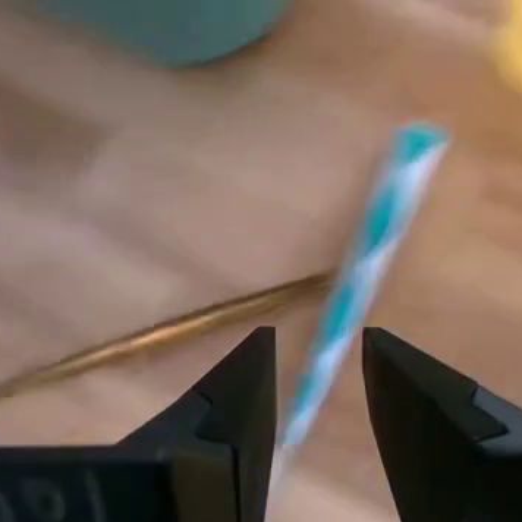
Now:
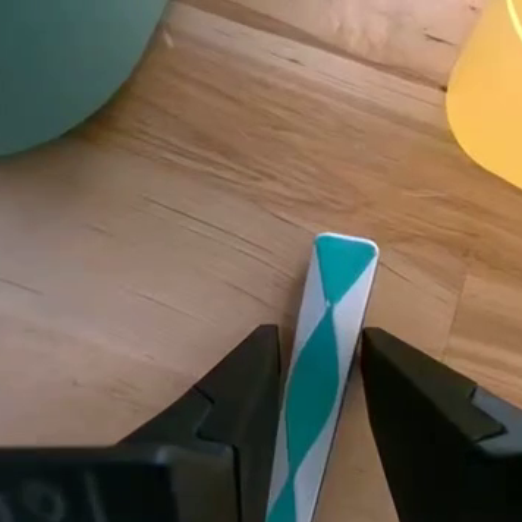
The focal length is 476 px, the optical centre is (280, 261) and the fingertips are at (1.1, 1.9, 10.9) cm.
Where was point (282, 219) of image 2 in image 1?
[376, 114]
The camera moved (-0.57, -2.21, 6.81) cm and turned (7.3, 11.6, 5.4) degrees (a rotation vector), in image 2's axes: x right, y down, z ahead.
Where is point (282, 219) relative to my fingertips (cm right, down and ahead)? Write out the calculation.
Same point in image 1: (376, 114)
Lens distortion: small
Without the rotation = (376, 114) rotated by (-7.3, -11.6, -5.4) degrees = (266, 177)
Parallax in y = 177 - 219 = -42 px
Pixels from centre = 177 - 261 = -84 px
Depth = (focal length · move down - pixels from centre · move ahead) / parallax = (476 · (-2.21) - (-84) · 6.81) / (-42) = (-1051.96 - (-572.04)) / (-42) = -479.92 / (-42) = 11.4 cm
Right of the camera = (x - centre x) · depth / focal length = (282 - 280) · 11.4 / 476 = 0.0 cm
Down from the camera = (y - centre y) · depth / focal length = (219 - 261) · 11.4 / 476 = -1.0 cm
From the fingertips = (right, down, depth) - fingertips = (0.0, -1.0, 11.4) - (1.1, 1.9, 10.9) = (-1.1, -2.9, 0.5) cm
Would closing now pinch that exact spot? no
